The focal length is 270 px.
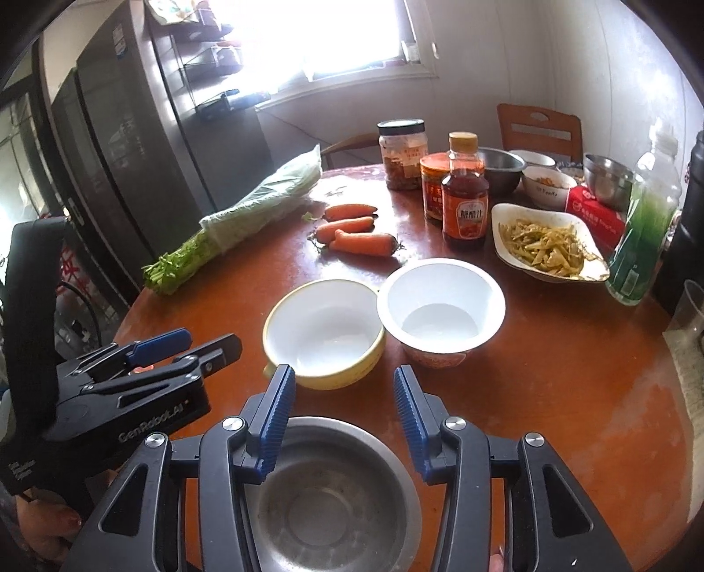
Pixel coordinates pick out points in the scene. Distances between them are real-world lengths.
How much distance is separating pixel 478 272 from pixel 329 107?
50.42 inches

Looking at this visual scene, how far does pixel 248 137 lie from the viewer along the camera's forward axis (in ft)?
3.533

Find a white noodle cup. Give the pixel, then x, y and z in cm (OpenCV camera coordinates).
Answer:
(440, 308), at (9.6, 0.7, 27.0)

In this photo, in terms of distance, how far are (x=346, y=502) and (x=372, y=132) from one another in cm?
140.1

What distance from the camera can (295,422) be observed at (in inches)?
6.99

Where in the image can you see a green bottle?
[642,237]

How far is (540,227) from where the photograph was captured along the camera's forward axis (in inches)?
11.89

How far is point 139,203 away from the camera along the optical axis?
876 mm

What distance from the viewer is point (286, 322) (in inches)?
10.44

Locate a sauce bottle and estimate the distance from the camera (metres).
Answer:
[463,198], 0.286 metres

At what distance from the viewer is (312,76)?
102.3cm

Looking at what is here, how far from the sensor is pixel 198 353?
14.1 cm

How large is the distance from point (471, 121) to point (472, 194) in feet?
3.693

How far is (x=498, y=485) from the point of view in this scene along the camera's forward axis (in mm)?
145

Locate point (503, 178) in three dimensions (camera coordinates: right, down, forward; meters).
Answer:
(0.275, -0.216, 0.387)

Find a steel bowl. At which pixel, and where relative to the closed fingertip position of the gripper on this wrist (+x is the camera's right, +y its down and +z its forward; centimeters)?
(334,505), offset (-1.1, 11.8, 3.3)

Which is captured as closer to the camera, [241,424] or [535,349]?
[241,424]

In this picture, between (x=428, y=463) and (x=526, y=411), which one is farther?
(x=526, y=411)

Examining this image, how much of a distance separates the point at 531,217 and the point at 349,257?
0.944 feet

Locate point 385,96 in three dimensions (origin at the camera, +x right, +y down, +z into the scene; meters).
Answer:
(0.181, -0.971, 1.011)

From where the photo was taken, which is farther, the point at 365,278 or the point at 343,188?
the point at 343,188
